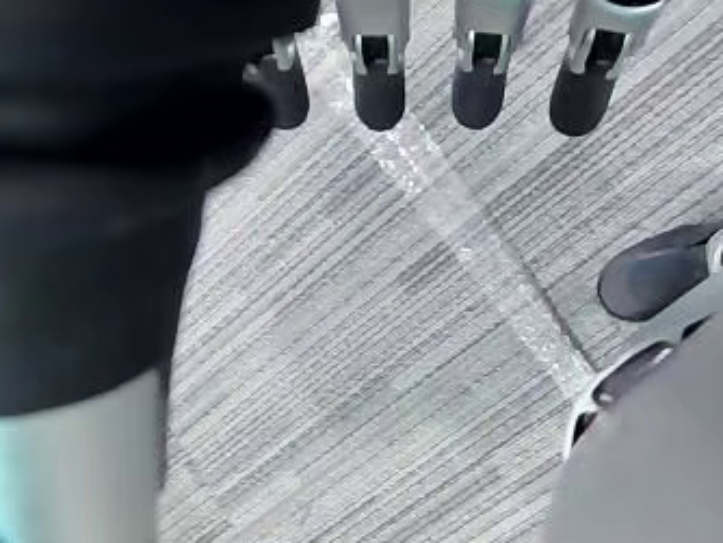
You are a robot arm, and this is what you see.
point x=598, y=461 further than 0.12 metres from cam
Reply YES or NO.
YES
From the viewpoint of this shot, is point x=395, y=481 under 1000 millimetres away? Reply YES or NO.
YES
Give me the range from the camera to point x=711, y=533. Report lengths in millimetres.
Roughly 124 millimetres from the viewpoint.
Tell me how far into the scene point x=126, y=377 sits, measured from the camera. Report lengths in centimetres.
Its depth is about 6.8 centimetres.
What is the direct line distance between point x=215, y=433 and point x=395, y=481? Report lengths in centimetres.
Around 21.0 centimetres, point to point.
